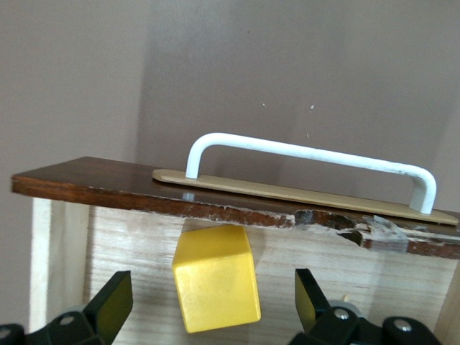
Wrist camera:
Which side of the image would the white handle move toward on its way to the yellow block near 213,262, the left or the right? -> left
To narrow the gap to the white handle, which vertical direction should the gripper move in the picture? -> up
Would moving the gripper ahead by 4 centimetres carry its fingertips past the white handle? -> yes
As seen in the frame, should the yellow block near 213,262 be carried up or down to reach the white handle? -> up
